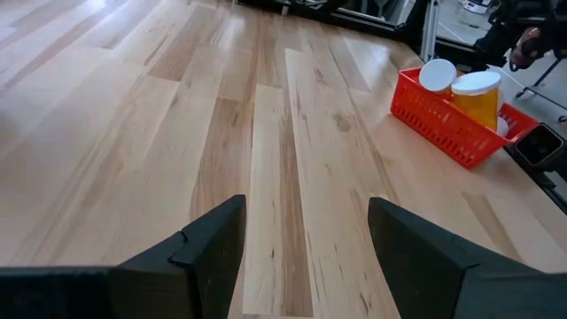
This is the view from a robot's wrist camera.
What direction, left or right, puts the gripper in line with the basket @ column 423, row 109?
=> right
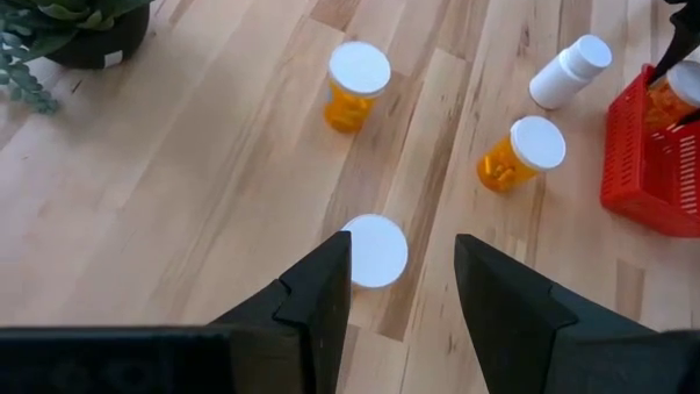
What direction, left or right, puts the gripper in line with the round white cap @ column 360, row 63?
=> left
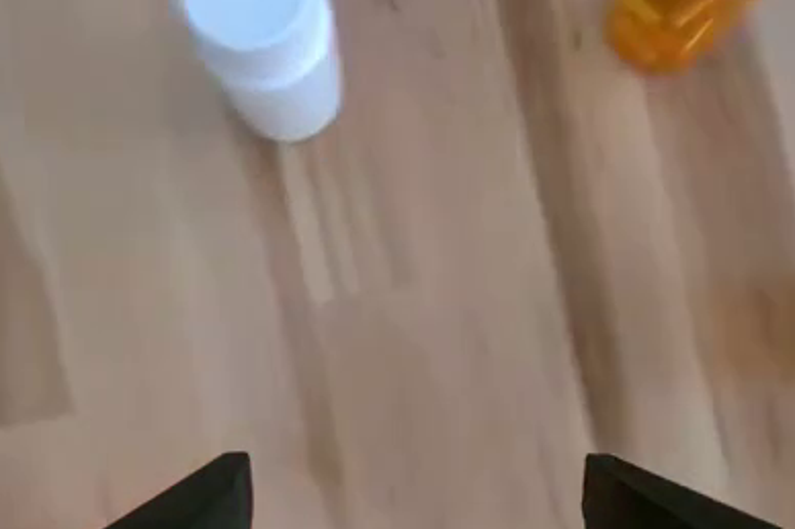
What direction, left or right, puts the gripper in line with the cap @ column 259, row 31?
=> left
